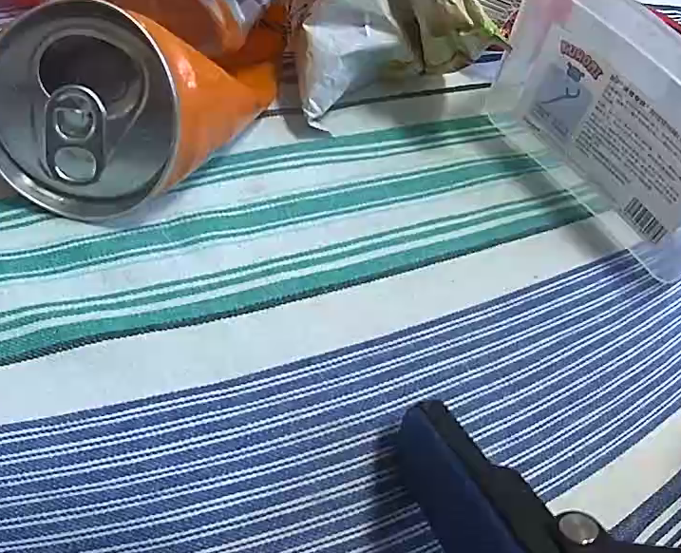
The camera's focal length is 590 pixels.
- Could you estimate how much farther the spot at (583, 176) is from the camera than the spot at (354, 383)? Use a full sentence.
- In this image, the spot at (583, 176) is behind the spot at (354, 383) by roughly 4.8 cm.
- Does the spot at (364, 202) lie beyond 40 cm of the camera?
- No
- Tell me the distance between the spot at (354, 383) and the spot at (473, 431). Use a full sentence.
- Between the spot at (354, 383) and the spot at (473, 431), the distance is 3.1 cm.
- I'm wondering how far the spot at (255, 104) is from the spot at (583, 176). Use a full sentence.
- The Euclidean distance from the spot at (583, 176) to the spot at (255, 104) measures 10.8 cm.
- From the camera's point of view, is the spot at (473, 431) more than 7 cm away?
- Yes
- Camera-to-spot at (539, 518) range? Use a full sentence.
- Looking through the camera, the spot at (539, 518) is about 8.3 cm away.
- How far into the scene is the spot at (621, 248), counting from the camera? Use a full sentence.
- The spot at (621, 248) sits 17.7 cm from the camera.
